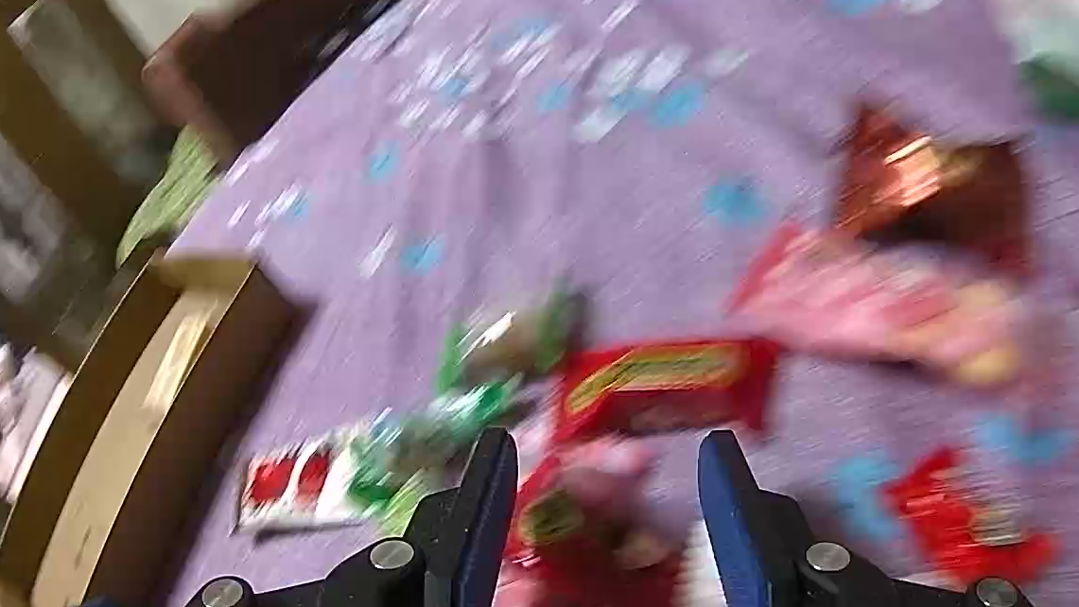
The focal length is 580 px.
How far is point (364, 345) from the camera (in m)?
0.23
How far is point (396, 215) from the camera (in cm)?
28.8
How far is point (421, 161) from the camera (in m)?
0.31
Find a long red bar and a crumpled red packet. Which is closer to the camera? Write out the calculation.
Long red bar: at (670, 389), depth ≈ 15.4 cm
Crumpled red packet: at (594, 549), depth ≈ 12.0 cm
Comparison: 12.0 < 15.4
Answer: crumpled red packet
